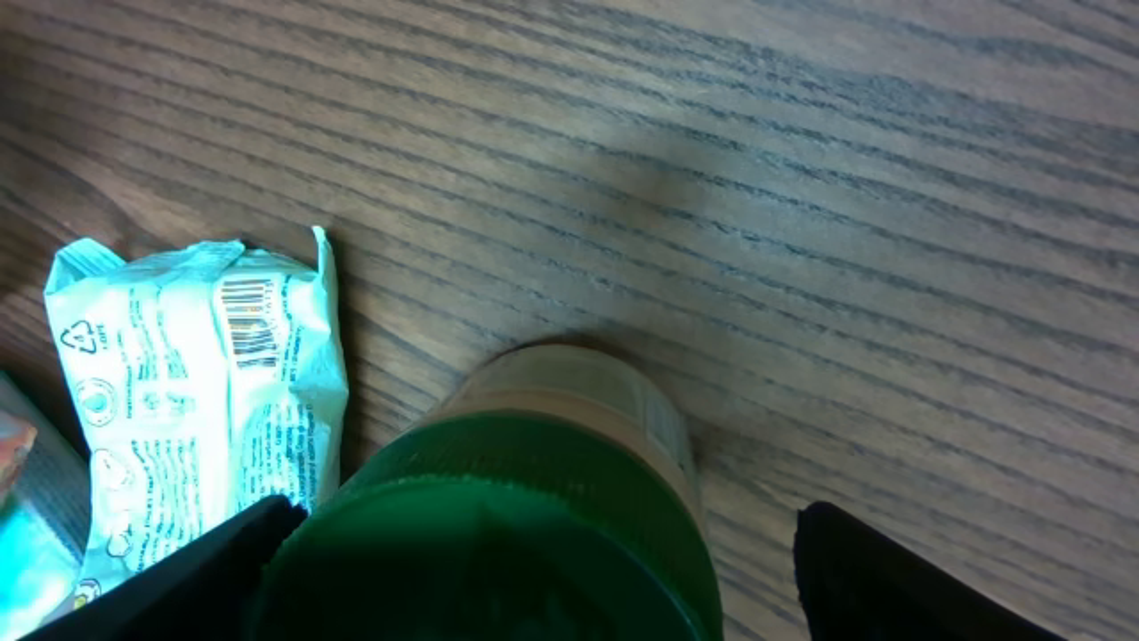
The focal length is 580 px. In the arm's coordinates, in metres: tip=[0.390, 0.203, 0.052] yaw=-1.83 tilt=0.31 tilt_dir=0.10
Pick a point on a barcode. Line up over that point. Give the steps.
Barcode: at (246, 294)
Spot straight below the gripper: (589, 420)
Gap right in the picture ≈ -0.082 m
Gap up in the picture ≈ 0.034 m
Picture right, in the arm's axes = (cos(yaw), sin(yaw)) = (cos(-1.83), sin(-1.83)) = (-0.256, -0.967)
Picture up, in the arm's axes = (-sin(yaw), cos(yaw)) = (0.967, -0.256)
Move = gap right × picture right + gap up × picture up = -0.082 × (-0.256, -0.967) + 0.034 × (0.967, -0.256) = (0.054, 0.071) m
Goal = tip + move = (0.390, 0.203) + (0.054, 0.071) = (0.444, 0.274) m
Distance to move = √(0.054² + 0.071²) = 0.089 m
Lined up to begin with (within 0.02 m)? 0.089 ≥ 0.02, so no
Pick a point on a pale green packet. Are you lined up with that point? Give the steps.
Pale green packet: at (196, 330)
Spot straight below the gripper: (589, 420)
Gap right in the picture ≈ -0.097 m
Gap up in the picture ≈ 0.025 m
Picture right, in the arm's axes = (cos(yaw), sin(yaw)) = (cos(-1.83), sin(-1.83)) = (-0.256, -0.967)
Picture up, in the arm's axes = (-sin(yaw), cos(yaw)) = (0.967, -0.256)
Move = gap right × picture right + gap up × picture up = -0.097 × (-0.256, -0.967) + 0.025 × (0.967, -0.256) = (0.049, 0.087) m
Goal = tip + move = (0.390, 0.203) + (0.049, 0.087) = (0.439, 0.290) m
Distance to move = √(0.049² + 0.087²) = 0.100 m
Lined up (within 0.02 m)? 0.100 ≥ 0.02, so no
